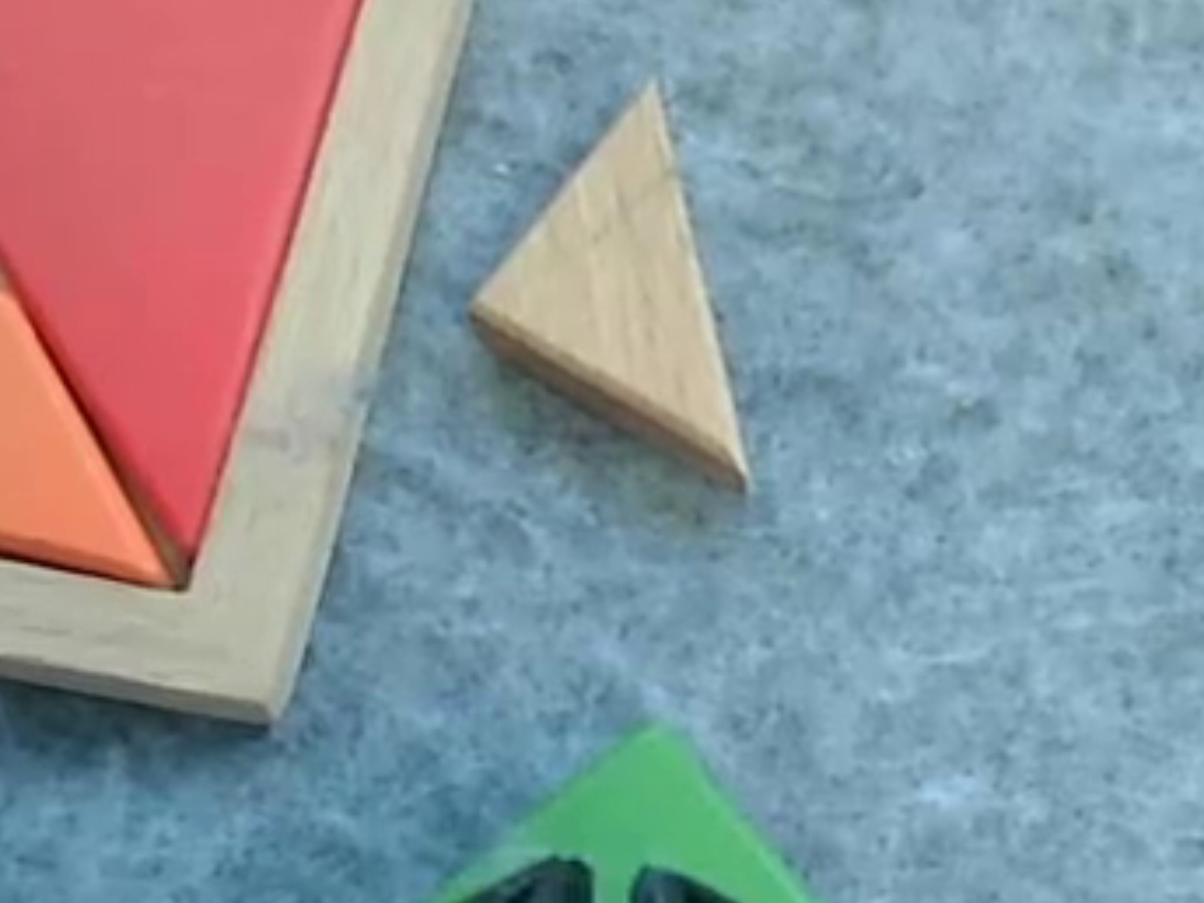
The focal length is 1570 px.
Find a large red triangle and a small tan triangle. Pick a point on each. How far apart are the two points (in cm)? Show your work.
Large red triangle: pixel (117, 99), depth ≈ 16.2 cm
Small tan triangle: pixel (600, 309), depth ≈ 16.0 cm
Difference across the image ≈ 5.4 cm
Depth difference = 16.2 - 16.0 = 0.2 cm
Total distance = √(difference across the image² + depth difference²) = √(5.4² + 0.2²) = 5.4 cm
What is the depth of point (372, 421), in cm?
16.3
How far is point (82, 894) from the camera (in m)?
0.147
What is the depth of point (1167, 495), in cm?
16.6
